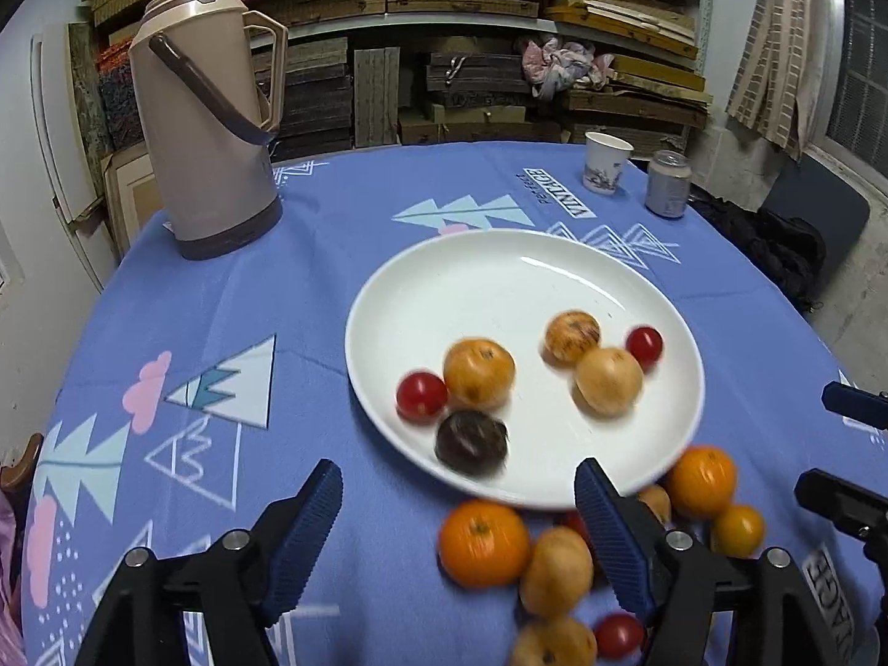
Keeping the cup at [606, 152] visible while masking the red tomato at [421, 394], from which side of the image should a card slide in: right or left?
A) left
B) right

A)

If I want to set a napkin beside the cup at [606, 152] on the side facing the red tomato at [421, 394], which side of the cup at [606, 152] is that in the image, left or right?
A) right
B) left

B)

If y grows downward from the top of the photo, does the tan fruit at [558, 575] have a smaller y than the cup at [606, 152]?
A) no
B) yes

A)

